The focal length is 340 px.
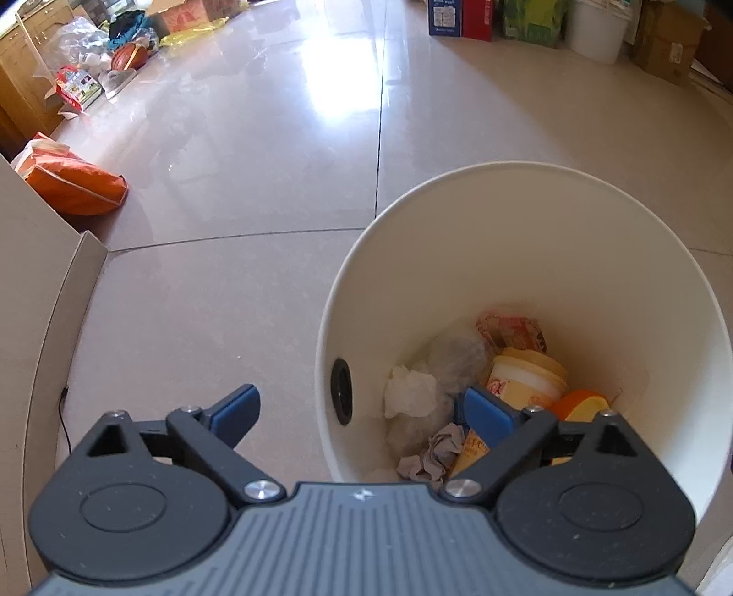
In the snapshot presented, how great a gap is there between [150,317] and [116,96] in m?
1.439

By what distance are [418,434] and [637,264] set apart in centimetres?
23.2

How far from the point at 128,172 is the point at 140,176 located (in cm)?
8.1

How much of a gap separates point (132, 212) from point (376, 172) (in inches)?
21.34

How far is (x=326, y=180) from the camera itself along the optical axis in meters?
0.566

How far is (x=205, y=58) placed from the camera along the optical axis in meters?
0.995

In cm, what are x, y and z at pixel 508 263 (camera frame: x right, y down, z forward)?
(10.4, -3.3, 23.2)

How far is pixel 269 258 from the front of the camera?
1.669 ft

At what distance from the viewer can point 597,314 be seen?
0.735ft

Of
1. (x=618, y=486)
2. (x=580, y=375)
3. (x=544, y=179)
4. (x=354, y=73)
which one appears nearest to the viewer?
(x=618, y=486)

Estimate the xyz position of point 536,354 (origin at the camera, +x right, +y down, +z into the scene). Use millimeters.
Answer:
(150, 39, 270)

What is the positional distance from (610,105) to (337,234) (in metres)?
0.842

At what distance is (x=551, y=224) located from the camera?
0.192 m

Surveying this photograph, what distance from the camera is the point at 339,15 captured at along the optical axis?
3.326ft

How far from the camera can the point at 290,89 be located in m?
0.738

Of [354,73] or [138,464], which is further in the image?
[354,73]

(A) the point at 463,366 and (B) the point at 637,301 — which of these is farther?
(A) the point at 463,366

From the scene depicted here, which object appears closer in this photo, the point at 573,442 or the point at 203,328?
the point at 573,442

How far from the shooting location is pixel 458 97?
2.127ft

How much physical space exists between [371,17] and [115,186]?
109.6cm

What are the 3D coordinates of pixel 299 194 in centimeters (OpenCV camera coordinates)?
(-11.2, -19.7, 55.9)

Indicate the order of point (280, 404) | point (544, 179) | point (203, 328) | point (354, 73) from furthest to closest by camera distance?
point (354, 73)
point (203, 328)
point (280, 404)
point (544, 179)

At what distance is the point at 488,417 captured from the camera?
0.110m
